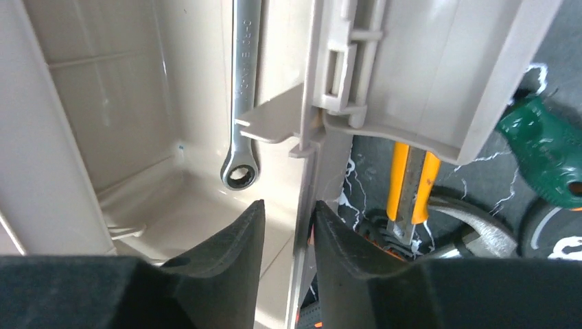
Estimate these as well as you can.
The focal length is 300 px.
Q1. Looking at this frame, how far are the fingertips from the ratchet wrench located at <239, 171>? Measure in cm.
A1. 14.4 cm.

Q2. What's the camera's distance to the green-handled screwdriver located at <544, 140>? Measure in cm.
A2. 14.1 cm.

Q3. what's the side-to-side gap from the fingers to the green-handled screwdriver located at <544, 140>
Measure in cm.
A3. 12.9 cm to the right.

